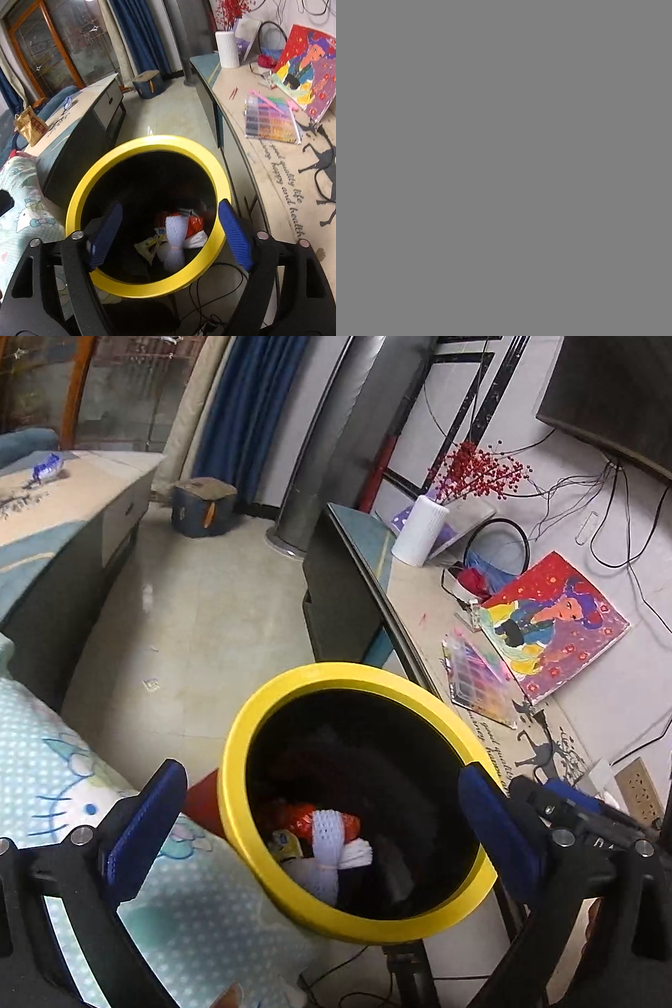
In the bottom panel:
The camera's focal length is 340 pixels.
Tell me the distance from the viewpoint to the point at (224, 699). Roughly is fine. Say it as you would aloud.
Eighty-nine centimetres.
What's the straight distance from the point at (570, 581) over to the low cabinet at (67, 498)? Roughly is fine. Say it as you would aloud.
One hundred twenty-six centimetres.
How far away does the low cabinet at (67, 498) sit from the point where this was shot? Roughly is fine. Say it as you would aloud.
Fifty-seven centimetres.
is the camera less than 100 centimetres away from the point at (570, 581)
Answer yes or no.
Yes.
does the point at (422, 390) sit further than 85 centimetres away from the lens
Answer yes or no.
Yes.
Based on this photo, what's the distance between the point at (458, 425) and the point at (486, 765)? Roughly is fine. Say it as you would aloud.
One hundred thirty-three centimetres.
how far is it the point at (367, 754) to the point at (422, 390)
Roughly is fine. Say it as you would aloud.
One hundred seventy-seven centimetres.
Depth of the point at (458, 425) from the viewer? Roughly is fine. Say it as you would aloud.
One hundred one centimetres.
